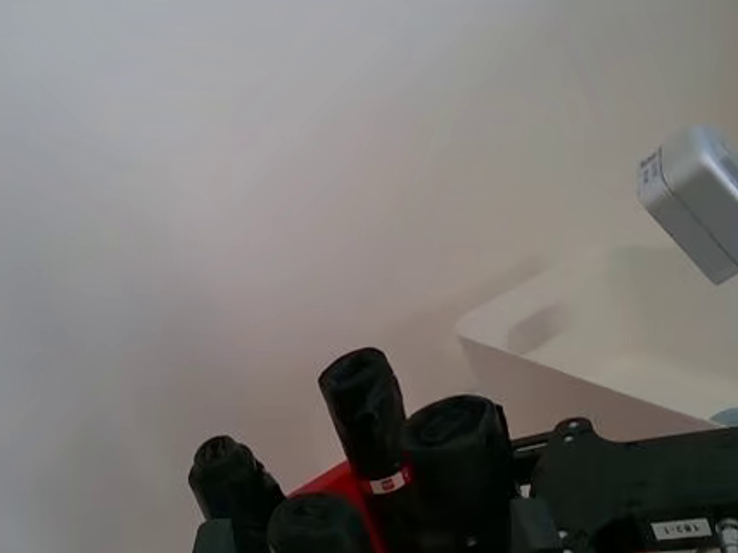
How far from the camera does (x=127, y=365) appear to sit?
1.578 ft

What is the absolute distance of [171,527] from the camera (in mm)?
514

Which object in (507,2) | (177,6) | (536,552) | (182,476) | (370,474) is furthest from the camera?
(507,2)

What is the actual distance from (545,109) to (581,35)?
8.1 cm

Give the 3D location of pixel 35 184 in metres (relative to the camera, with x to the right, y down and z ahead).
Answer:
(-0.216, -0.060, 0.436)

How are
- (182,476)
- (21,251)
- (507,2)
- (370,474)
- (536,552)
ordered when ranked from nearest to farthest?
(536,552) < (370,474) < (21,251) < (182,476) < (507,2)

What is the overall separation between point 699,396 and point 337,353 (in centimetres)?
29.3

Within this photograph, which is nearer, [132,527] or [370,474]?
[370,474]

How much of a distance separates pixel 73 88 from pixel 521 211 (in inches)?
15.75

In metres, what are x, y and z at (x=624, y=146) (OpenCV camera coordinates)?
(0.261, -0.133, 0.710)

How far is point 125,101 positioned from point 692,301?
458 mm

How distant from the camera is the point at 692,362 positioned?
1.881ft

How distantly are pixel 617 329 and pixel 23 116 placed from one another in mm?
502

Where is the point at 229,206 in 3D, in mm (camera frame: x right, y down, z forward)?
(-104, -52, 505)

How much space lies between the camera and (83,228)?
455mm

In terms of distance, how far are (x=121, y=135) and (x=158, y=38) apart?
7.0 centimetres

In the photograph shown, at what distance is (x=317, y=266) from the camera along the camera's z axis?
0.550 metres

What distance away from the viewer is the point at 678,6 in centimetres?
72.1

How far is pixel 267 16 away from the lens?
1.642 feet

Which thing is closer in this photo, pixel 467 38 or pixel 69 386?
pixel 69 386

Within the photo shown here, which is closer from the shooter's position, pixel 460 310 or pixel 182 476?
pixel 182 476

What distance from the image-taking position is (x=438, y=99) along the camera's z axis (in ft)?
1.923

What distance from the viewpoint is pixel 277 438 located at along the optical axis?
0.552 meters
